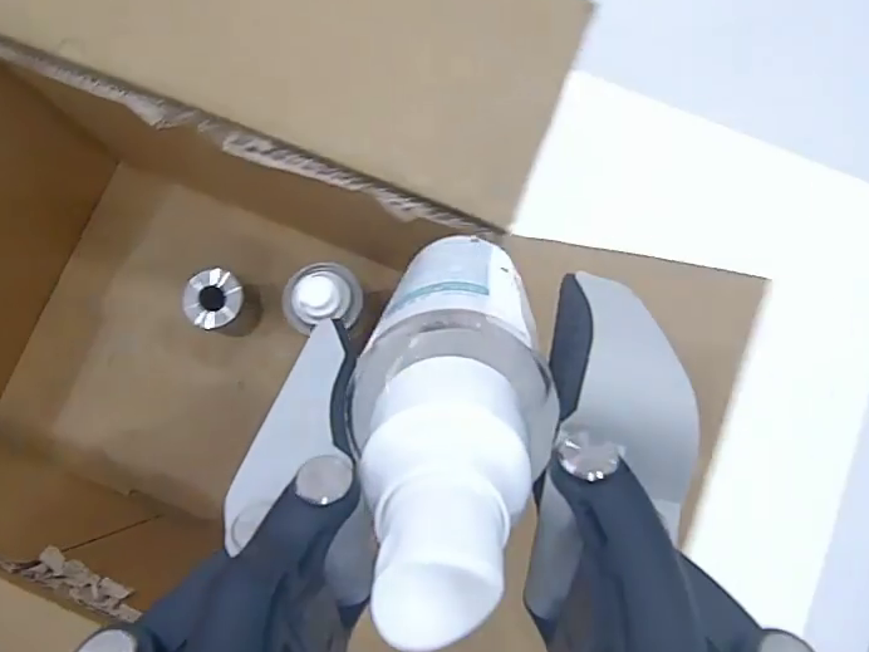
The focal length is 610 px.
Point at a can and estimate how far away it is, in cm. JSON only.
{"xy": [322, 294], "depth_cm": 33.5}
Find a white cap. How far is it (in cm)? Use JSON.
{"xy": [453, 373], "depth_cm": 9.6}
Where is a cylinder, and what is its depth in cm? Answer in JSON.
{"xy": [215, 300], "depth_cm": 40.4}
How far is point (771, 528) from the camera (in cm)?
43.8
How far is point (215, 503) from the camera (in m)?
0.414
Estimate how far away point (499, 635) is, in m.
0.269
